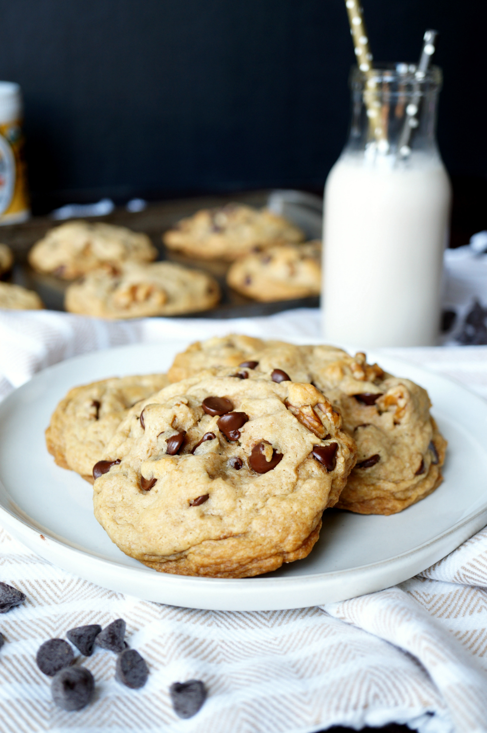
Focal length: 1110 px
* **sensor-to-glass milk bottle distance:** 54.8 cm.
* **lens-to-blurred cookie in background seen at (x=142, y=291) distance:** 65.4 cm.
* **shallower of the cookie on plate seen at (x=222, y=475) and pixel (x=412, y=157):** The cookie on plate seen at (x=222, y=475).
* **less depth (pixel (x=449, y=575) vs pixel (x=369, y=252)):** Pixel (x=449, y=575).
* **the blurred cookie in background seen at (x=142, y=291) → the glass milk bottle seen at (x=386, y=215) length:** 17.1 cm.
